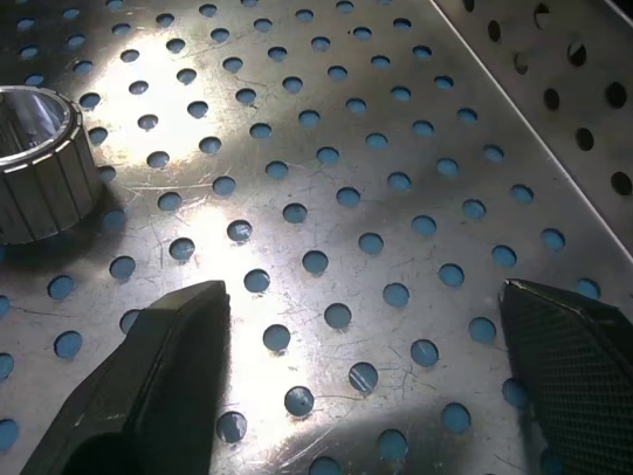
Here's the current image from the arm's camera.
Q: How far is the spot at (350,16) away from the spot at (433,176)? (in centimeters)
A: 7.2
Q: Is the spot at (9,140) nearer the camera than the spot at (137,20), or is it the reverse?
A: spot at (9,140)
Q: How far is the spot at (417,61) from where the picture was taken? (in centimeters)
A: 15.3
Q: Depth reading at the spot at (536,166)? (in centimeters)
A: 13.1
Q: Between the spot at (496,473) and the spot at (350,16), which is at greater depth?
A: spot at (350,16)
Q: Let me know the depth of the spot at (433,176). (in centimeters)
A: 12.9
